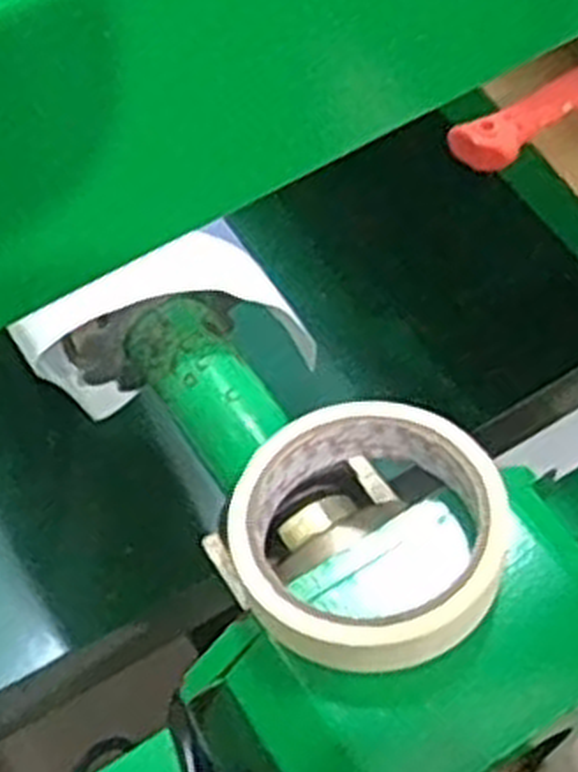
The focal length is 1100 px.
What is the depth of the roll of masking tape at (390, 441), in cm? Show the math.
Endpoints: (225, 532), (512, 532)
Real size ≈ 9.8 cm
Size in the image = 512 - 225 = 287 px
Distance from the camera = focal length * real size / size in the image = 1100 * 9.8 / 287 = 37.6 cm
